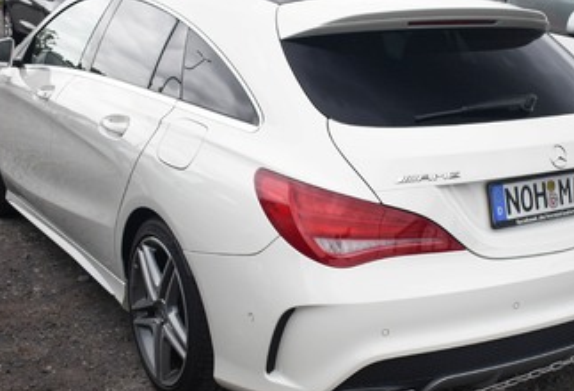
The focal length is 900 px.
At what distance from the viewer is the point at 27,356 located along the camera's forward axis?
160 inches

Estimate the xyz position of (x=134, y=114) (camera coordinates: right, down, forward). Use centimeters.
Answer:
(-62, -33, 374)

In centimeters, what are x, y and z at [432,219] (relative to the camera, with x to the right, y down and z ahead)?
(46, 8, 279)

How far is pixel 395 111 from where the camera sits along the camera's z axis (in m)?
2.99

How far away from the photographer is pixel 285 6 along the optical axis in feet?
11.1

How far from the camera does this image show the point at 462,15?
3.28 meters

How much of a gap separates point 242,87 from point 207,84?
26 centimetres

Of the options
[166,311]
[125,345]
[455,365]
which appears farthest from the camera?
[125,345]

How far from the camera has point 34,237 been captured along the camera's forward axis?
18.4 ft

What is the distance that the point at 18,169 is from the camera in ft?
16.9

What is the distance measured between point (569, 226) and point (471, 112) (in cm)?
52

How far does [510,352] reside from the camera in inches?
113

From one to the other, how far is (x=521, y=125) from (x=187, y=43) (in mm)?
1384

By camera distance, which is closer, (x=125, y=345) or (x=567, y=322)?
(x=567, y=322)

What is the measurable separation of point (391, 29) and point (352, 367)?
48.0 inches

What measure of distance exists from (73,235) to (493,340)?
2.34m

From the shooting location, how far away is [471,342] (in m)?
2.78

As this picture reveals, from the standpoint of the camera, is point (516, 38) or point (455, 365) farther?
point (516, 38)

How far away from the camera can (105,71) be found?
4.21 m

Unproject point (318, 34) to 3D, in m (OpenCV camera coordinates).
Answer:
(0.11, -0.57, 3.17)

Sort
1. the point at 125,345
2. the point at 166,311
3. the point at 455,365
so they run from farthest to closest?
1. the point at 125,345
2. the point at 166,311
3. the point at 455,365

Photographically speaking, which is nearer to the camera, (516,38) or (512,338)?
(512,338)

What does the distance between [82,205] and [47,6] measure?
9707 mm
